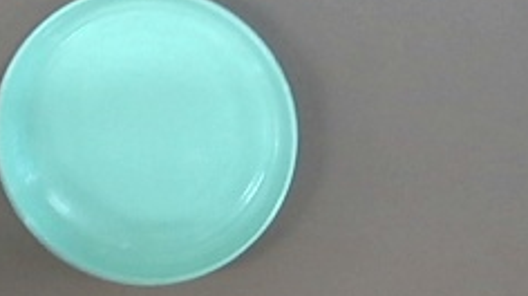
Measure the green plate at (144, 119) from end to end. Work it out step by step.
True size ≈ 19.8 cm
Edge pixels: (39, 28), (252, 242)
Size in pixels = √((252 - 39)² + (242 - 28)²) = 302 px
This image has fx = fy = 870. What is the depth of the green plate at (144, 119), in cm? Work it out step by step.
Distance = focal length · true size / size in pixels = 870 · 19.8 / 302 = 57.0 cm
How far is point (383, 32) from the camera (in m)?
0.573
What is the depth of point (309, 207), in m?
0.603
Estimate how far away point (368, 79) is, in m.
0.581
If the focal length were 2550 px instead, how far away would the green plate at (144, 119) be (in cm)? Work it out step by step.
Distance = focal length · true size / size in pixels = 2550 · 19.8 / 302 = 167.2 cm
